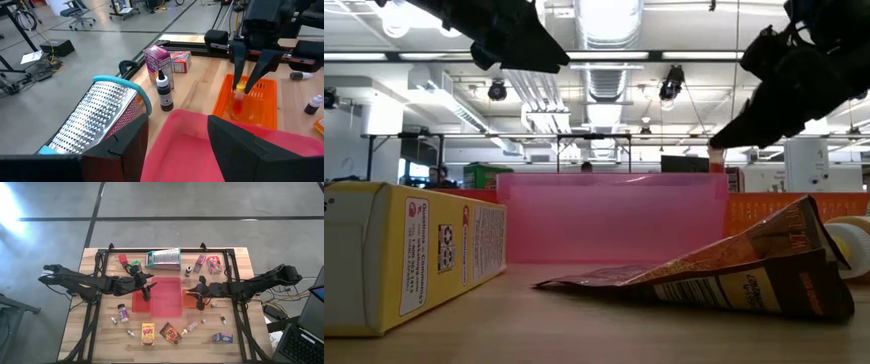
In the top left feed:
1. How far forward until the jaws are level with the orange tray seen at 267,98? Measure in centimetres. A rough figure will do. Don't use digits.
Twenty-six centimetres
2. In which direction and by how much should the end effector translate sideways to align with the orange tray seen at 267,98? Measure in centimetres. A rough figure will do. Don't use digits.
Right: twenty-three centimetres
